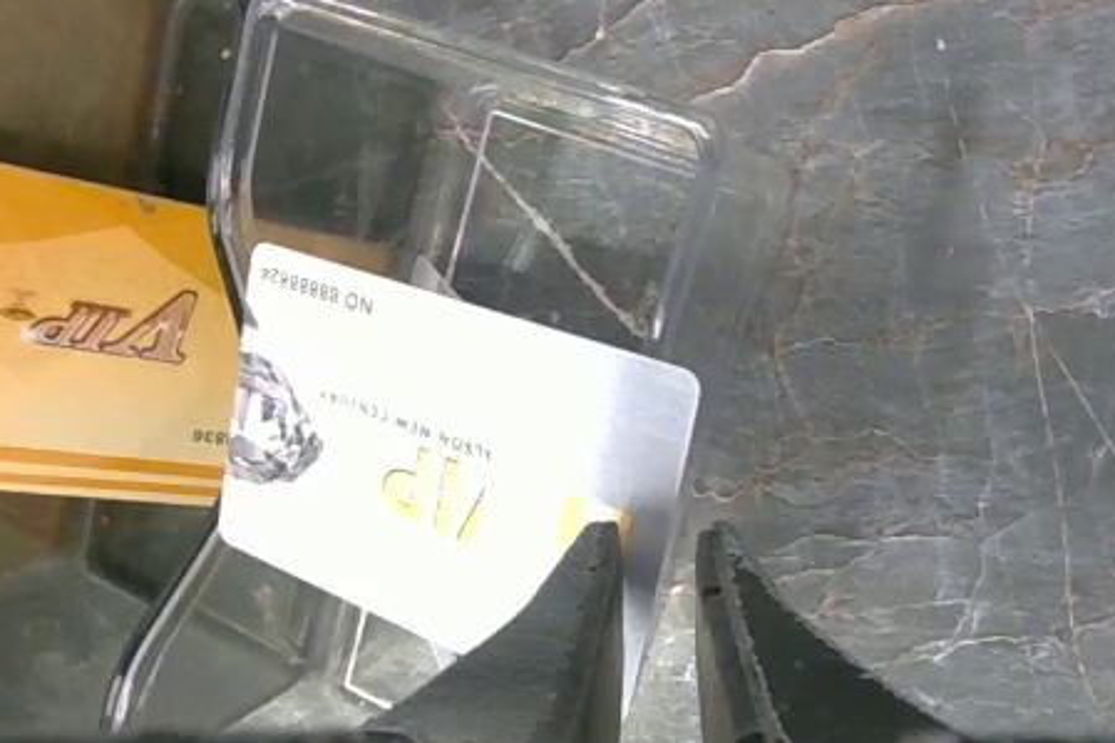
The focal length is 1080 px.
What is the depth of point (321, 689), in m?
0.26
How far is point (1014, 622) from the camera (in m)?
0.21
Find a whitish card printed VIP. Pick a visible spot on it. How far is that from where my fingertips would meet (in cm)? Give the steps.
Where the fingertips would meet: at (658, 542), depth: about 15.0 cm
Whitish card printed VIP: at (445, 431), depth: about 16.0 cm
Forward = object depth - fingertip depth = 16.0 - 15.0 = 1.0 cm
Right of the fingertips: about -3.2 cm
Down from the fingertips: about -1.5 cm
Distance = sqrt(forward^2 + right^2 + down^2) = sqrt(1.0^2 + (-3.2)^2 + (-1.5)^2) = 3.7 cm
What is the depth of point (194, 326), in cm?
20.9
